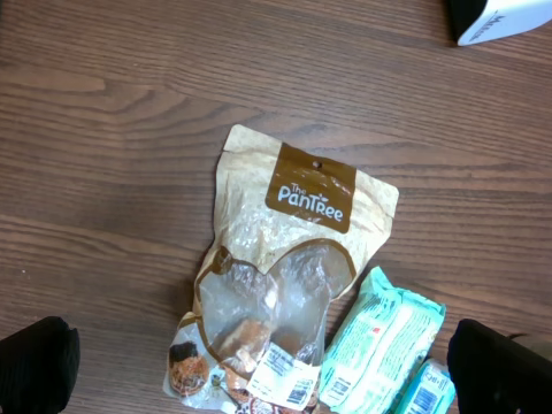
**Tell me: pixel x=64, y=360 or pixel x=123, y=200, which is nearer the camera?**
Pixel x=64, y=360.

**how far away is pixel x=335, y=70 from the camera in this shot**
~32.5 centimetres.

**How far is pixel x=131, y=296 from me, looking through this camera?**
~30.1 centimetres.

